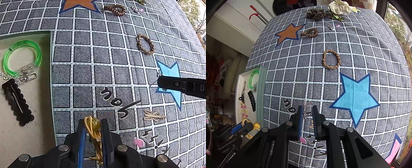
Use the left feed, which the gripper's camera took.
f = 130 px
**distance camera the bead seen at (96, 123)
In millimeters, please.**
122 mm

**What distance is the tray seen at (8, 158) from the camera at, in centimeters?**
15 cm

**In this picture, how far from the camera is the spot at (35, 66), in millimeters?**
210 mm

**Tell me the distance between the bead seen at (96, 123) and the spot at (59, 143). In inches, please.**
4 in

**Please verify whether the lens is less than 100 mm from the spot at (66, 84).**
no

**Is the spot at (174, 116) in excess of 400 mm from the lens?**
no

